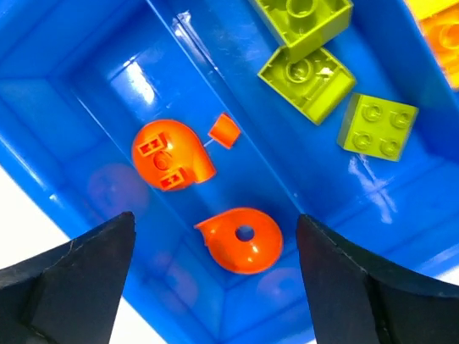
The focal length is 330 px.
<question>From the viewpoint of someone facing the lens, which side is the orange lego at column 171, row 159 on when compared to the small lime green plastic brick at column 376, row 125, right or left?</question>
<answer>right</answer>
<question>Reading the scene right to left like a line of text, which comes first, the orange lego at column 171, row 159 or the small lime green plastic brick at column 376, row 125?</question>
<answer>the small lime green plastic brick</answer>
